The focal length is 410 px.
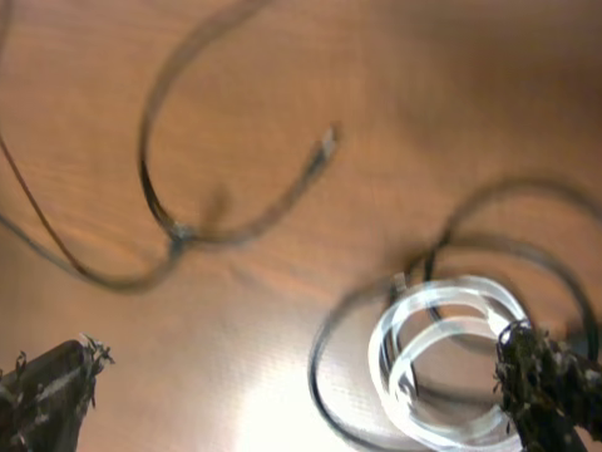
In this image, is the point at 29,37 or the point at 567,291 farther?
the point at 29,37

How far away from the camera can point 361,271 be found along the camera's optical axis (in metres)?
0.29

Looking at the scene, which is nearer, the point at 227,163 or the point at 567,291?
the point at 567,291

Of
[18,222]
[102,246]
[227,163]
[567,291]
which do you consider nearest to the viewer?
[567,291]

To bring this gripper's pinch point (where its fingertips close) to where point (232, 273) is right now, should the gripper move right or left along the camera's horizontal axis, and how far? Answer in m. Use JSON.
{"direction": "left", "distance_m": 0.049}

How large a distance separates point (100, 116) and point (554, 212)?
14.21 inches

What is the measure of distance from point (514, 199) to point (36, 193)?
0.40 meters

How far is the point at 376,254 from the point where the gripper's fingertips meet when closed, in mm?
199

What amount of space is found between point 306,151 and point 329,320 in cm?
12.4

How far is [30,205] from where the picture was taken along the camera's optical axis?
14.57 inches

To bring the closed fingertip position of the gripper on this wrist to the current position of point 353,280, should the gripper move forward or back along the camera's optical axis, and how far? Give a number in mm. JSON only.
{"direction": "forward", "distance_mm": 193}

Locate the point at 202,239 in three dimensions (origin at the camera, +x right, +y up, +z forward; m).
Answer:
(-0.078, -0.010, 0.321)

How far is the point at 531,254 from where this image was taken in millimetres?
260

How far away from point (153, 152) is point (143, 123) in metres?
0.03

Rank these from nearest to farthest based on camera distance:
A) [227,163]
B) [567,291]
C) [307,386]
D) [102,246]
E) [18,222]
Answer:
[567,291] → [307,386] → [227,163] → [102,246] → [18,222]

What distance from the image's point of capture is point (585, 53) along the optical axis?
25.8 cm

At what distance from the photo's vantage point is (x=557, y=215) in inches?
10.13

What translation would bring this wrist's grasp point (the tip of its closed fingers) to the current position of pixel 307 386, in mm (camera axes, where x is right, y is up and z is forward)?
(9, -80, 198)

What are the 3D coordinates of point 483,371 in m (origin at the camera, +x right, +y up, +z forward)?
(0.116, -0.093, 0.264)

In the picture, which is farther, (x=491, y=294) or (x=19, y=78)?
(x=19, y=78)

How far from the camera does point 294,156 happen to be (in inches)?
11.99

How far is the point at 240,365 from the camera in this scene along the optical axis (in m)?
0.31

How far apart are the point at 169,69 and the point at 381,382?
295mm

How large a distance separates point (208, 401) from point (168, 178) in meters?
0.18

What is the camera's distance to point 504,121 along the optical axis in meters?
0.27

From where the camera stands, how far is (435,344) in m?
0.27

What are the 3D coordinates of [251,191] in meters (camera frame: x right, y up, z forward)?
(-0.038, 0.027, 0.312)
